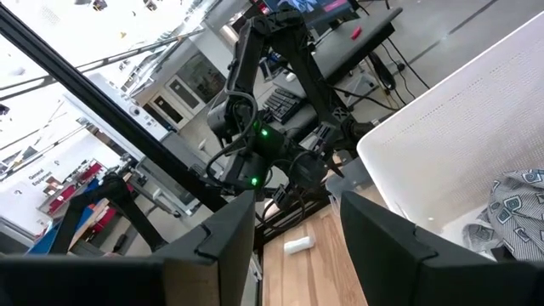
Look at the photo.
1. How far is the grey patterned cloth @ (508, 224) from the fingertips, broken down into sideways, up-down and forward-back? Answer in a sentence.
In gripper coordinates, the offset from the fingertips to the grey patterned cloth @ (508, 224) is 26.9 cm to the right, 13.7 cm down and 17.9 cm forward.
